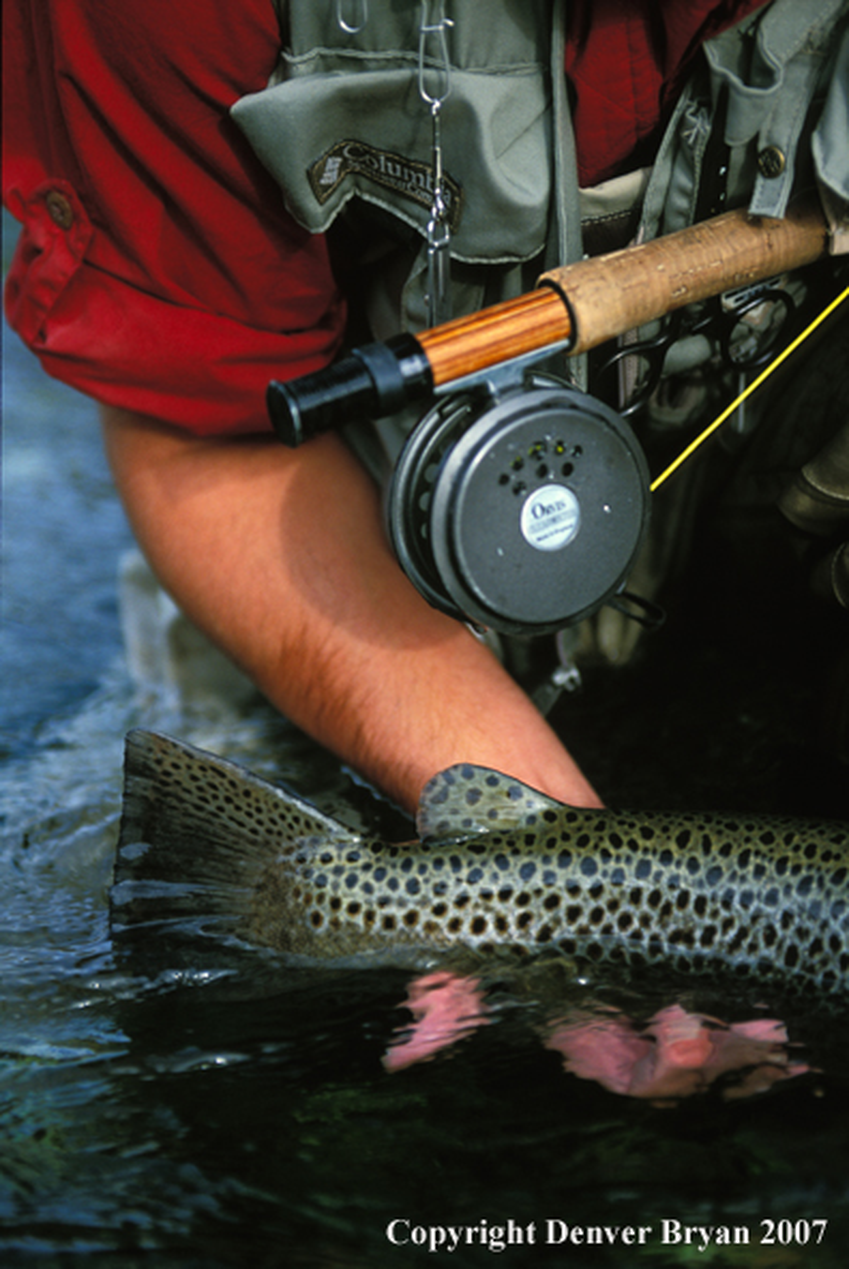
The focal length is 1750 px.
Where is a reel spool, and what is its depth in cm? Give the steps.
Pixel: (519, 506)
Endpoints: (397, 556), (642, 457)
Apparent span = sqrt((642 - 397)^2 + (556 - 457)^2) = 264 px
True span: about 8.4 cm
Depth = focal length * true span / apparent span = 1750 * 8.4 / 264 = 55.7 cm
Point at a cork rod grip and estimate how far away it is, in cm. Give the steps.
Pixel: (684, 269)
Endpoints: (567, 307), (824, 224)
Apparent span = sqrt((824 - 567)^2 + (307 - 224)^2) = 270 px
True span: about 8.9 cm
Depth = focal length * true span / apparent span = 1750 * 8.9 / 270 = 57.7 cm
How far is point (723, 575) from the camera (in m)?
0.754
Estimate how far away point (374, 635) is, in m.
0.698
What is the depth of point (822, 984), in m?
0.552
